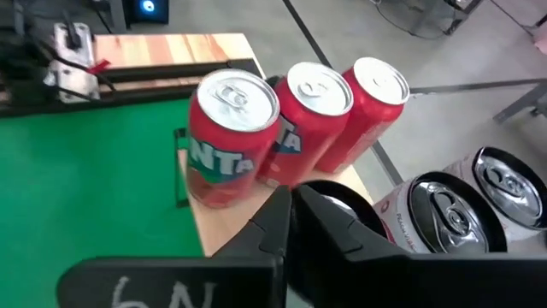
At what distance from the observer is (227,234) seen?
25.6 cm

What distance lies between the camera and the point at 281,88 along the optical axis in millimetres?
208

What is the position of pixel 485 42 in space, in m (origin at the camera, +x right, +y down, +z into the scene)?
(2.346, -1.209, 3.021)

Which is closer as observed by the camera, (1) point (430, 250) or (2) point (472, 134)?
(1) point (430, 250)

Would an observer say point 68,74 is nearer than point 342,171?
No

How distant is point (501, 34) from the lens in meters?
3.266

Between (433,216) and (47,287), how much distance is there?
15.84 inches

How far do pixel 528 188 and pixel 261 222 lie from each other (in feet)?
0.597

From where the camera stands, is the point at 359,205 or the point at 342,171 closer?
the point at 359,205

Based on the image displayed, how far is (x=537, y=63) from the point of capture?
10.089ft

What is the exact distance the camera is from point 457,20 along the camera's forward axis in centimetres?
277.0

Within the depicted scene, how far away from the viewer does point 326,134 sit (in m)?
0.212

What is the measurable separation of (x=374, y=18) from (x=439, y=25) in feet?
2.879

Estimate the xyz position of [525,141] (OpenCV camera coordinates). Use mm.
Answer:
(2000, -83, 2167)

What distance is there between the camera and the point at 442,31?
9.494ft

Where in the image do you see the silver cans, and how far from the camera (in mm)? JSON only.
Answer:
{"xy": [466, 201], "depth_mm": 148}

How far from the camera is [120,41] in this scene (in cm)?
53.8

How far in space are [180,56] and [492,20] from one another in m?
4.414
